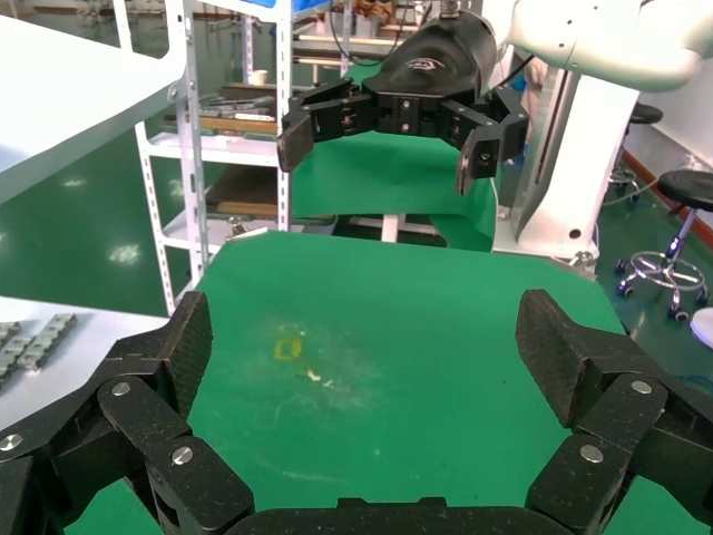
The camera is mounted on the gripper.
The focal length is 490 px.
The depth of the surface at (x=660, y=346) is 1.949 meters.
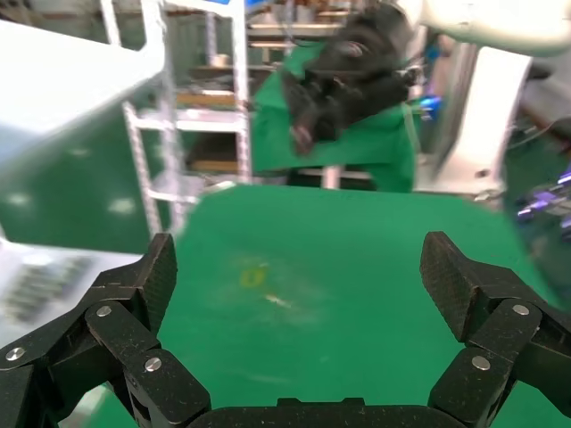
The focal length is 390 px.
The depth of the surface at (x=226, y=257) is 0.652 meters.
